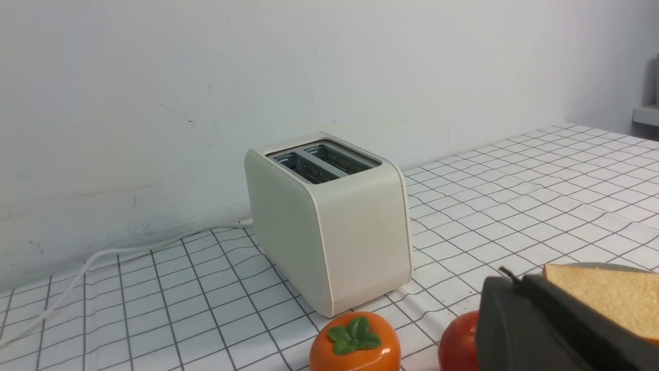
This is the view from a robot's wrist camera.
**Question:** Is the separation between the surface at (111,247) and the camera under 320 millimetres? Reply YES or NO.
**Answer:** NO.

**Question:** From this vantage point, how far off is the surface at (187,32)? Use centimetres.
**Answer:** Roughly 66.8 centimetres.

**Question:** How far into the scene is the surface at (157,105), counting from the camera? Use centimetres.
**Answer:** Its depth is about 69.0 centimetres.

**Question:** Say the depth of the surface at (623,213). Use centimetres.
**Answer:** 72.4 centimetres or so.

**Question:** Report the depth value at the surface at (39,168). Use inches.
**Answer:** Depth: 25.6 inches.

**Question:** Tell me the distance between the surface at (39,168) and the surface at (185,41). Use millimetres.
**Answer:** That's roughly 268 millimetres.

